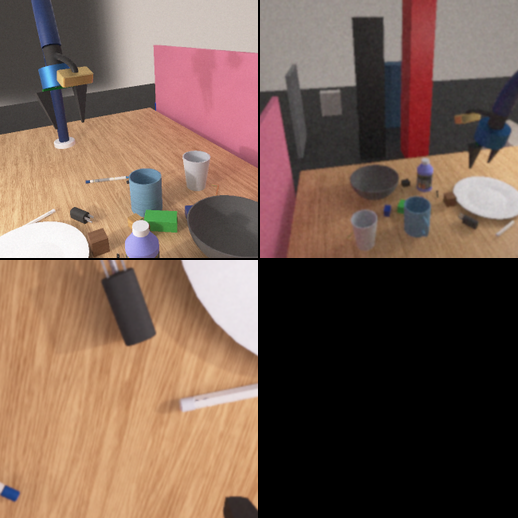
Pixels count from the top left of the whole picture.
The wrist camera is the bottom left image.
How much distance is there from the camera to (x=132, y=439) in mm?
392

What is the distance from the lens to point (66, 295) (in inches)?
14.05

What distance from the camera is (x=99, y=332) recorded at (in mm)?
366

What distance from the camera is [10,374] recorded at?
37.0 cm

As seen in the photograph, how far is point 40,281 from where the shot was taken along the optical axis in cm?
35.3

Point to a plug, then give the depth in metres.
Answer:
(127, 302), 0.332 metres

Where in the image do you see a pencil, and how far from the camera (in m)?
(247, 391), 0.376 m

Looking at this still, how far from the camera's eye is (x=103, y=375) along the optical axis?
375 millimetres

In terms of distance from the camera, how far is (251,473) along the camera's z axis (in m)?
0.407

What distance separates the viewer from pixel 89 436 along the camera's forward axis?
15.30 inches
